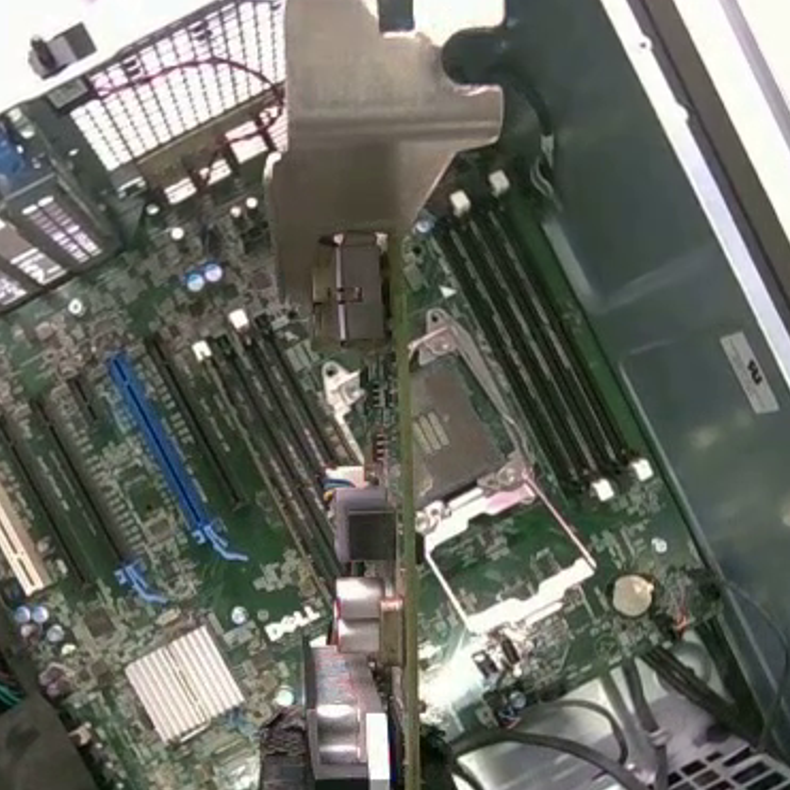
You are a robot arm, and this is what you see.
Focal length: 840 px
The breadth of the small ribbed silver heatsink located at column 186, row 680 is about 0.04 metres.
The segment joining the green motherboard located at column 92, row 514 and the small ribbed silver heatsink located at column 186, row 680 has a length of 0.09 metres.
